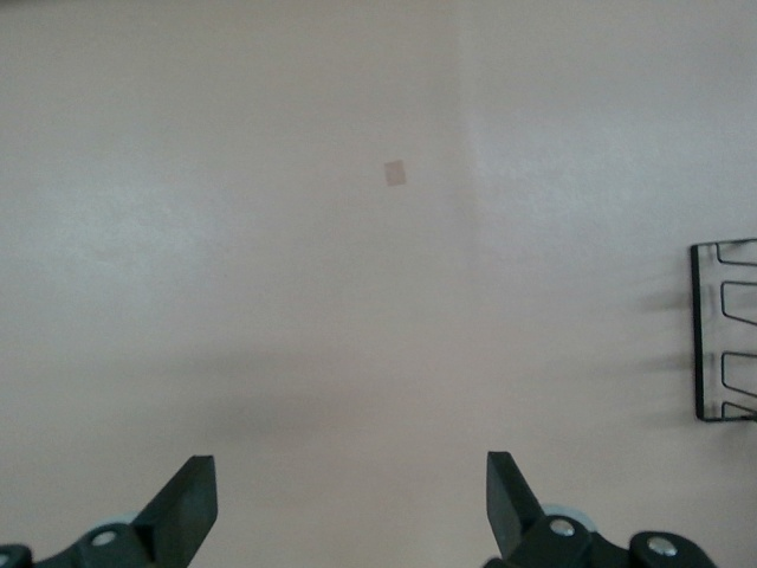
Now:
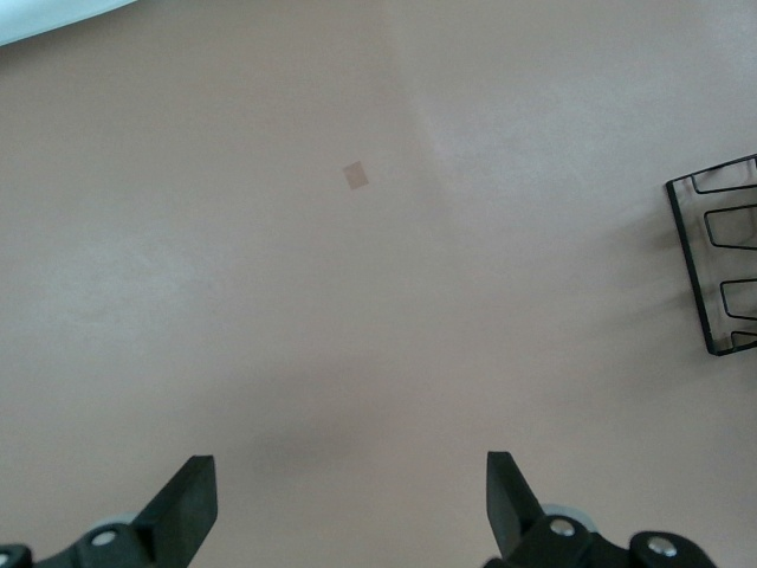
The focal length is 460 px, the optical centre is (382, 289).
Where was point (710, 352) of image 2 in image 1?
[698, 416]
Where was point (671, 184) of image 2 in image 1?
[696, 247]
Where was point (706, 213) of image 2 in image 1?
[723, 283]
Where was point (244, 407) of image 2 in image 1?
[235, 376]
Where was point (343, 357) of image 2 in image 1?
[344, 348]
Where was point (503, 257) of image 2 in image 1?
[520, 283]
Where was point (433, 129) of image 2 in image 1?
[480, 145]
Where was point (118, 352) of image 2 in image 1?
[122, 295]
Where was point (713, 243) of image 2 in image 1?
[724, 312]
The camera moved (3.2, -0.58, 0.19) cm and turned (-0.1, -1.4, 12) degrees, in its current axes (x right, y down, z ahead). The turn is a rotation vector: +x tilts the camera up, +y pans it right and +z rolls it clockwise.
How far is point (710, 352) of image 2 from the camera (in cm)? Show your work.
Match in image 1: (698, 416)
Lens distortion: small
Without the rotation = (698, 416) rotated by (0.1, 1.4, -12) degrees = (735, 347)
Shift in x = 735 − 710 = 25 px
Pixels from centre = 735 − 382 = 353 px
Depth = (focal length × move right − pixels from centre × move ahead) ÷ shift = (460 × 3.2 − 353 × 0.19) ÷ 25 = (1472 − 67.07) ÷ 25 = 1404.93 ÷ 25 = 56.2 cm
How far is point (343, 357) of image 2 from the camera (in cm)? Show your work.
Match in image 1: (344, 348)
Lens distortion: small
Without the rotation = (344, 348) rotated by (0.1, 1.4, -12) degrees = (368, 353)
Shift in x = 368 − 343 = 25 px
Pixels from centre = 368 − 382 = -14 px
Depth = (focal length × move right − pixels from centre × move ahead) ÷ shift = (460 × 3.2 − (-14) × 0.19) ÷ 25 = (1472 − (-2.66)) ÷ 25 = 1474.66 ÷ 25 = 59.0 cm
